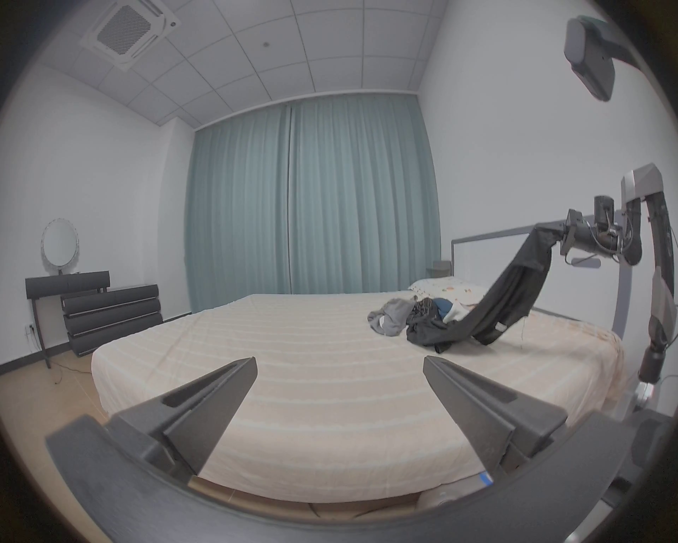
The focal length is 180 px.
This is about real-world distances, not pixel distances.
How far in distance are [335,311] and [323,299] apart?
377 mm

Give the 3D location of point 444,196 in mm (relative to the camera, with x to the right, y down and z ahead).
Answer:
(1111, -794, 1687)

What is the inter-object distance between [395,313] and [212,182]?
8.785 feet

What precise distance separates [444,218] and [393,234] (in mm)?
588

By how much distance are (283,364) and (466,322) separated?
1.837 feet

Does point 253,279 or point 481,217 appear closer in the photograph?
point 481,217

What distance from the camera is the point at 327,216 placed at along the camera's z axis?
191.8 centimetres

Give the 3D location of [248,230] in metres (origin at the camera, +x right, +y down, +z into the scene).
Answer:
(-1.066, -0.477, 1.992)

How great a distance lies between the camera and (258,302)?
138.1cm

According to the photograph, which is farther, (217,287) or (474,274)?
(217,287)

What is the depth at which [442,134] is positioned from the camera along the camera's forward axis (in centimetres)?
144.7

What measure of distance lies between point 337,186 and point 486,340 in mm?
1899

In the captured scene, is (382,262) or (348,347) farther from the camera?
(382,262)

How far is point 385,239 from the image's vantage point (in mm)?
1896

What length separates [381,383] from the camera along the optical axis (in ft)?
1.329

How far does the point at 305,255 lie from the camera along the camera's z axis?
6.417 ft

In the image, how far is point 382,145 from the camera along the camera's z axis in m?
1.836

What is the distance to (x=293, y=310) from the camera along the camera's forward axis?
1119 mm

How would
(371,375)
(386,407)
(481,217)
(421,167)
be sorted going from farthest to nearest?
(421,167) → (481,217) → (371,375) → (386,407)

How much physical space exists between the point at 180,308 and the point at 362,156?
305.7 cm

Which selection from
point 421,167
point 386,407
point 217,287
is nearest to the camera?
point 386,407

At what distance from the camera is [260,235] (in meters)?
1.982

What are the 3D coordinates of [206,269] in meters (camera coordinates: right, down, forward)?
(-1.723, -0.027, 2.072)
